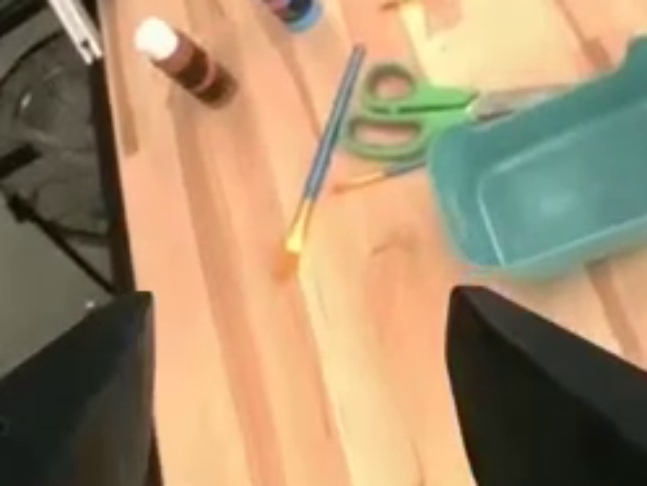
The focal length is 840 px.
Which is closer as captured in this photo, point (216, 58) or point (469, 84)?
point (469, 84)

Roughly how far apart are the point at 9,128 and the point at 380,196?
1.064 metres

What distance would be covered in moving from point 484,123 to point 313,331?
0.180 m

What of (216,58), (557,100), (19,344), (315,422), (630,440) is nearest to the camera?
(630,440)

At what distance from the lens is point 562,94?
0.515m

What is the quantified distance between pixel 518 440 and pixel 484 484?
0.013 meters

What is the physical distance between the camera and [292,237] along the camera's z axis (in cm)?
61.3

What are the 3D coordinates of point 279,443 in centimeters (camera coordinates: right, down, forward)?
(-3.1, 13.2, 56.8)

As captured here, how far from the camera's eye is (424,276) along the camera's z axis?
559mm

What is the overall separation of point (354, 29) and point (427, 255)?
20.0 cm

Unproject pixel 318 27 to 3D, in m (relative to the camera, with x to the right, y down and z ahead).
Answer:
(-0.005, -0.174, 0.671)

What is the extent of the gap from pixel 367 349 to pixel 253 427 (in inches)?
3.81

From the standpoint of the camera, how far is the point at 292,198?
627 millimetres

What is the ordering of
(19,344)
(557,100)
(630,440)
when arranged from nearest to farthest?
(630,440)
(557,100)
(19,344)

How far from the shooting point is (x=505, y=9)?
0.596 metres

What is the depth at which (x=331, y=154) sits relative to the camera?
0.624 meters

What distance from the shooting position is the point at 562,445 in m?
0.081

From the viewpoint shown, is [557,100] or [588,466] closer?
[588,466]

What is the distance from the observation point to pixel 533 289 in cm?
52.4

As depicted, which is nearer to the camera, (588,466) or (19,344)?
(588,466)

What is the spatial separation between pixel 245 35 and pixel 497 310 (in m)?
0.641

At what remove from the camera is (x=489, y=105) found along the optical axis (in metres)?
0.574

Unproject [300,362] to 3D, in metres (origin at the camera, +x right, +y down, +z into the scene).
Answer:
(-0.017, 0.080, 0.580)
